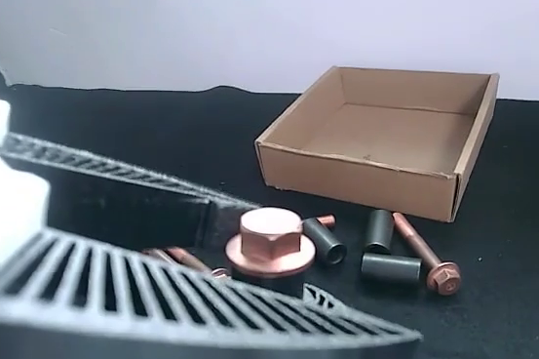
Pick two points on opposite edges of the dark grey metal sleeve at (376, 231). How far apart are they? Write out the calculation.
Real size ~ 1.7 cm
Edge pixels: (367, 230), (392, 233)
Size in pixels = sqrt((392 - 367)**2 + (233 - 230)**2) = 25 px
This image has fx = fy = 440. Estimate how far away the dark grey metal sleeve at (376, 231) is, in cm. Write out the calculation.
Distance from the camera = focal length * real size / size in pixels = 440 * 1.7 / 25 = 29.9 cm
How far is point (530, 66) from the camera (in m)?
0.404
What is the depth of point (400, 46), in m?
0.438
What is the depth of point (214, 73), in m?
0.543
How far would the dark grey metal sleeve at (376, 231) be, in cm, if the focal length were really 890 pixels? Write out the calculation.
Distance from the camera = focal length * real size / size in pixels = 890 * 1.7 / 25 = 60.5 cm
